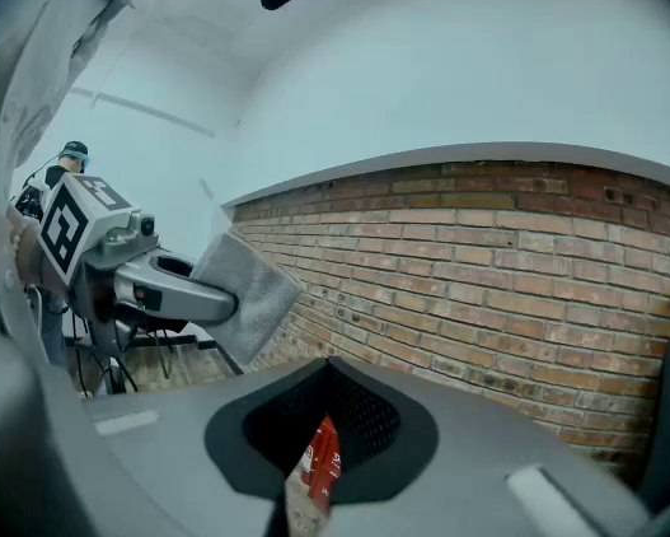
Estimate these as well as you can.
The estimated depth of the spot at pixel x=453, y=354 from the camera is 20.2 inches.
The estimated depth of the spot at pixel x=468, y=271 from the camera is 20.2 inches.
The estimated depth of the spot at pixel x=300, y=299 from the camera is 38.0 inches.
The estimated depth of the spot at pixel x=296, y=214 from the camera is 41.5 inches.
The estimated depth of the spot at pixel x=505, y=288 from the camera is 17.4 inches.
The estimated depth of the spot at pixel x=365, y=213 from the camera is 30.2 inches.
